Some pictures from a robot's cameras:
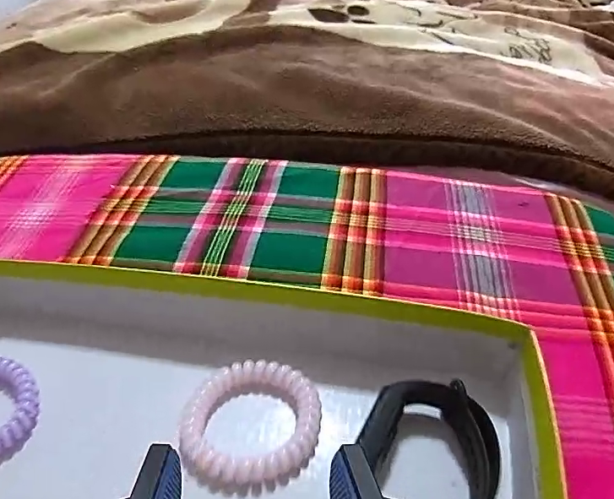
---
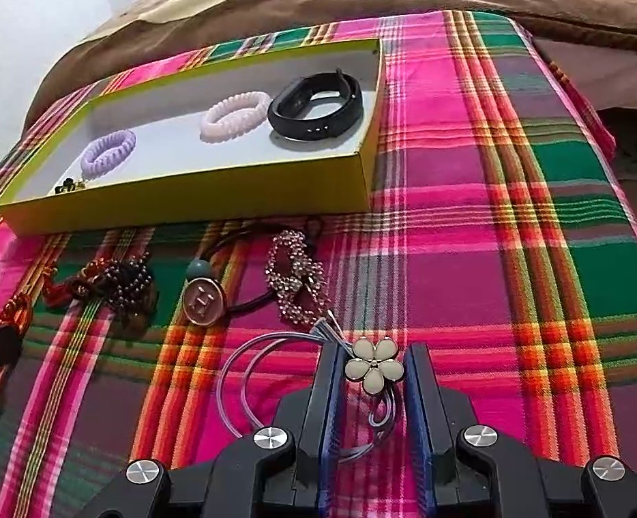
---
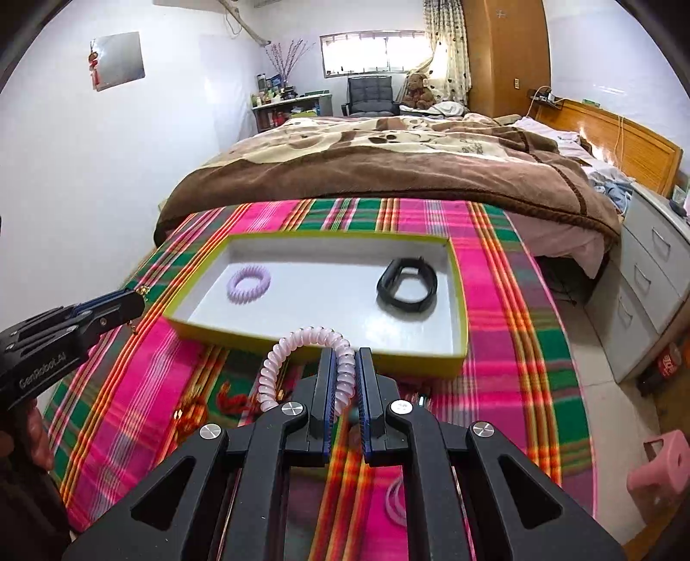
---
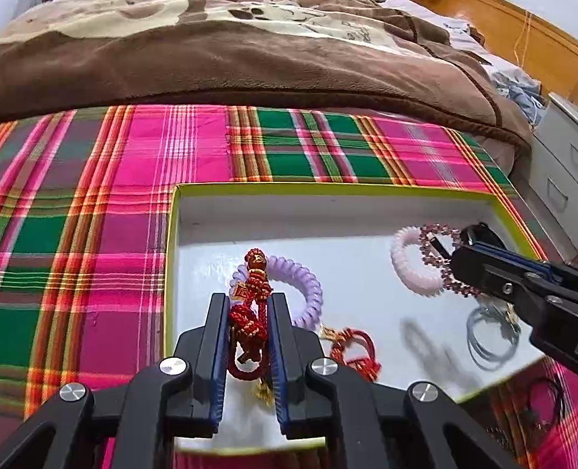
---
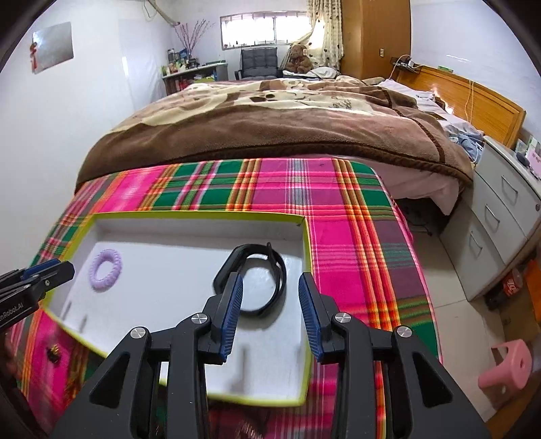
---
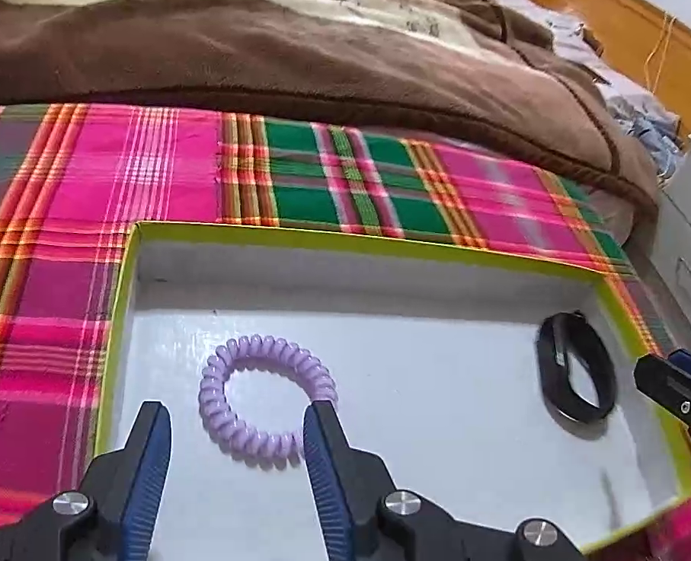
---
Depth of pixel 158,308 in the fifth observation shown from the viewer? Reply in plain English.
Pixel 158,308 in the fifth observation shown sits 15.7 centimeters from the camera.

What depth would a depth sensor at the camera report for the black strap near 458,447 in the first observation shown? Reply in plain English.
The camera's distance to the black strap near 458,447 in the first observation shown comes out to 18.2 centimeters.

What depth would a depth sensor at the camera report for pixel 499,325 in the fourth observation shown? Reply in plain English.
Seen from the camera, pixel 499,325 in the fourth observation shown lies at a depth of 20.7 centimeters.

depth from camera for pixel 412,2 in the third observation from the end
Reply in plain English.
The camera's distance to pixel 412,2 in the third observation from the end comes out to 147.7 centimeters.

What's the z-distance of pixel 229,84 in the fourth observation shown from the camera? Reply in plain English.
Relative to the camera, pixel 229,84 in the fourth observation shown sits at a depth of 56.4 centimeters.

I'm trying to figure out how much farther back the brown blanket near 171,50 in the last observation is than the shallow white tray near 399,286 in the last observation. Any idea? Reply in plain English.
The depth of the brown blanket near 171,50 in the last observation exceeds that of the shallow white tray near 399,286 in the last observation by 30.2 centimeters.

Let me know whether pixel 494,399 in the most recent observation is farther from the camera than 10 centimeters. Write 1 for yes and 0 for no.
1

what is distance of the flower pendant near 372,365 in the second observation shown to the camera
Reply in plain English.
From the lens, the flower pendant near 372,365 in the second observation shown is about 11.8 centimeters away.

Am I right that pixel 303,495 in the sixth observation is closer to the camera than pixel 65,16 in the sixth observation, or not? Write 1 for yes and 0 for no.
1

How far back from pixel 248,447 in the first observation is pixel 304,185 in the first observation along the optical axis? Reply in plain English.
Pixel 304,185 in the first observation is farther from the camera than pixel 248,447 in the first observation by 15.1 centimeters.

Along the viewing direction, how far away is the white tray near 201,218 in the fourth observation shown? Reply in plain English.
Judging by eye, the white tray near 201,218 in the fourth observation shown is 20.7 centimeters from the camera.

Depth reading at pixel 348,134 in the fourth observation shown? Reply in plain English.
The camera depth at pixel 348,134 in the fourth observation shown is 33.3 centimeters.

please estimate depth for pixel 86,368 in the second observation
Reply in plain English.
The depth of pixel 86,368 in the second observation is 17.2 centimeters.

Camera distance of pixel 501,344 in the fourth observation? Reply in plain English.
Along the camera's viewing axis, pixel 501,344 in the fourth observation is 19.7 centimeters out.

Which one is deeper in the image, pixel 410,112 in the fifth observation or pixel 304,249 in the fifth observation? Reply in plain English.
Ranking pixel 304,249 in the fifth observation and pixel 410,112 in the fifth observation by depth, the farther comes out as pixel 410,112 in the fifth observation.

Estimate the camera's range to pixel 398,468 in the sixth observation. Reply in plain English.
Measured from the camera, pixel 398,468 in the sixth observation is 17.7 centimeters away.

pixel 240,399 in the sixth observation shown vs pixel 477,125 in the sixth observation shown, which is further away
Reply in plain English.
Of pixel 240,399 in the sixth observation shown and pixel 477,125 in the sixth observation shown, the more remote from the camera is pixel 477,125 in the sixth observation shown.

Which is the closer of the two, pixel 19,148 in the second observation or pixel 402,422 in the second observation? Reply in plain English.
When pixel 19,148 in the second observation and pixel 402,422 in the second observation are compared by distance to the camera, the closer is pixel 402,422 in the second observation.

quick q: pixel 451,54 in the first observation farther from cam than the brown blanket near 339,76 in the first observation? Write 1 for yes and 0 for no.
1

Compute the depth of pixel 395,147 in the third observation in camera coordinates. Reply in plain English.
The camera sees pixel 395,147 in the third observation at a depth of 84.7 centimeters.

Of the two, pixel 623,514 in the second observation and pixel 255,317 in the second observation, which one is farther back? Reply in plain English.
Between pixel 623,514 in the second observation and pixel 255,317 in the second observation, the object deeper in the scene is pixel 255,317 in the second observation.

